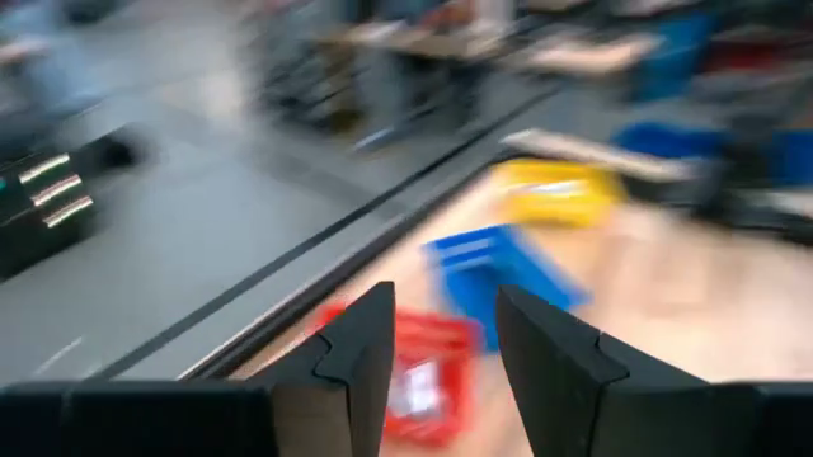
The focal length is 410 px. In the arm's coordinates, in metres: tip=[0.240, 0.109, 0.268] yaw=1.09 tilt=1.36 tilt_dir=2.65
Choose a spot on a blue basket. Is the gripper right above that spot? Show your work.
Blue basket: at (487, 262)
Going straight down, the gripper lands: below the image
Error right in the image ≈ 0.095 m
Error up in the image ≈ 0.353 m
Image right, in the arm's axes = (cos(yaw), sin(yaw)) = (cos(1.09), sin(1.09)) = (0.462, 0.887)
Image up, in the arm's axes = (-sin(yaw), cos(yaw)) = (-0.887, 0.462)
Move = error right * image right + error up * image up = 0.095 * (0.462, 0.887) + 0.353 * (-0.887, 0.462) = (-0.269, 0.247) m
Goal = tip + move = (0.240, 0.109) + (-0.269, 0.247) = (-0.029, 0.356) m
Length of the move = sqrt((-0.269)^2 + 0.247^2) = 0.365 m
Lined up (within 0.02 m)? 0.365 >= 0.02, so no
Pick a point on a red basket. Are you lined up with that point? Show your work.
Red basket: at (436, 338)
Going straight down, the gripper lands: below the image
Error right in the image ≈ 0.021 m
Error up in the image ≈ 0.209 m
Image right, in the arm's axes = (cos(yaw), sin(yaw)) = (cos(1.09), sin(1.09)) = (0.462, 0.887)
Image up, in the arm's axes = (-sin(yaw), cos(yaw)) = (-0.887, 0.462)
Move = error right * image right + error up * image up = 0.021 * (0.462, 0.887) + 0.209 * (-0.887, 0.462) = (-0.176, 0.115) m
Goal = tip + move = (0.240, 0.109) + (-0.176, 0.115) = (0.064, 0.224) m
Length of the move = sqrt((-0.176)^2 + 0.115^2) = 0.210 m
Lined up (within 0.02 m)? 0.210 >= 0.02, so no
